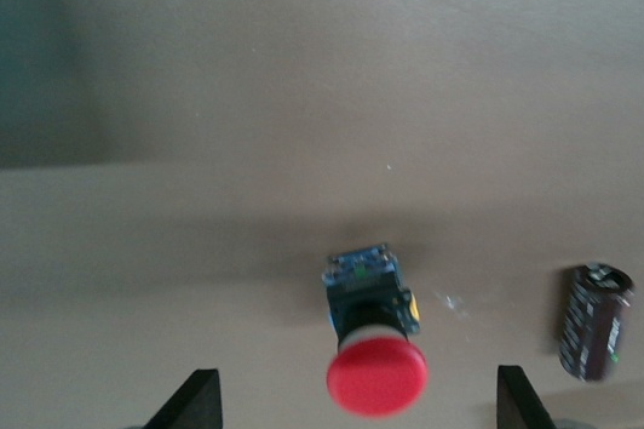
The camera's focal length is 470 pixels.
**Question:** Quick check: the red button located at column 378, row 376 wider than 2 cm? (yes/no)
**Answer:** Yes.

**Question:** Figure out the length of the dark capacitor located at column 601, row 289. I need it in cm.
**Answer:** 6.6

**Question:** I'm wondering how far the dark capacitor located at column 601, row 289 is from the red button located at column 378, row 376. I need it in cm.
**Answer:** 13.5

